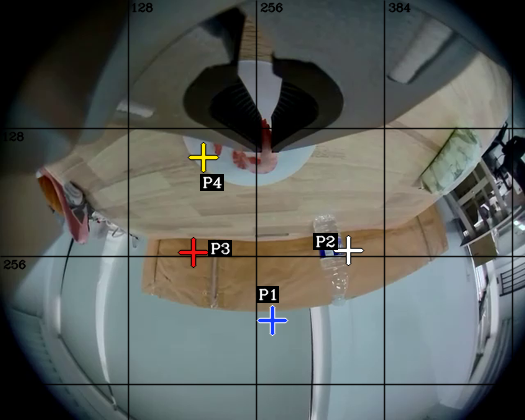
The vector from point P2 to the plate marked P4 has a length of 602 mm.
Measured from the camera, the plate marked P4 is 147 mm away.
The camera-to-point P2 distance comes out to 460 mm.
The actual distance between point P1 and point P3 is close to 533 mm.
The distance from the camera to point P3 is 494 mm.
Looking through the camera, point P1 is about 520 mm away.
